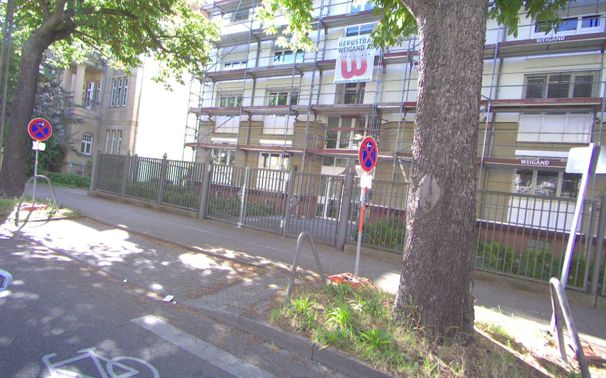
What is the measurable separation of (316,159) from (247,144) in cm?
430

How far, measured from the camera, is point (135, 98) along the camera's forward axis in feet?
78.0

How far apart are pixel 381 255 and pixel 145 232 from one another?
5.98m

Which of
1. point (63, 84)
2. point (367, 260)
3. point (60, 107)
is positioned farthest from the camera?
point (63, 84)

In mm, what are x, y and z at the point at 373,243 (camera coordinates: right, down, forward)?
(1954, 1450, 8591)

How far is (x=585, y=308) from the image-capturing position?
5.64m

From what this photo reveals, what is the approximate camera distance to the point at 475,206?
321 cm

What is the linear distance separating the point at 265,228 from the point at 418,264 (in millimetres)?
5074

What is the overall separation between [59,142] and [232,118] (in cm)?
1358

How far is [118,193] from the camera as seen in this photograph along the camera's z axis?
1486cm

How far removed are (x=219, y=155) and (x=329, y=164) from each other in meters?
6.90

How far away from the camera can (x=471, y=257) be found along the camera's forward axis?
3.20 meters

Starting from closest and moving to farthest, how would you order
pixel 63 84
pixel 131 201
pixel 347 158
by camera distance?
pixel 131 201 → pixel 347 158 → pixel 63 84

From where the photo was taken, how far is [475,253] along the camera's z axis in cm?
323

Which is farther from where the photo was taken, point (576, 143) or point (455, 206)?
point (576, 143)

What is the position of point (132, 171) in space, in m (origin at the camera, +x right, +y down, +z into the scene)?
(-7.31, -0.73, 13.47)

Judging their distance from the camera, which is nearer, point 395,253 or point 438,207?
point 438,207

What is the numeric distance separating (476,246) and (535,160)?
9426 mm

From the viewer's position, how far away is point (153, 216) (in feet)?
34.8

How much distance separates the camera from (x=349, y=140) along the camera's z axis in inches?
609

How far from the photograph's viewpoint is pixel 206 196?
438 inches

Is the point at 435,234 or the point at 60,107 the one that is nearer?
the point at 435,234

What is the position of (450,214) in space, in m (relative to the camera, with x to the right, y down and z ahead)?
(1.51, 0.25, 3.17)
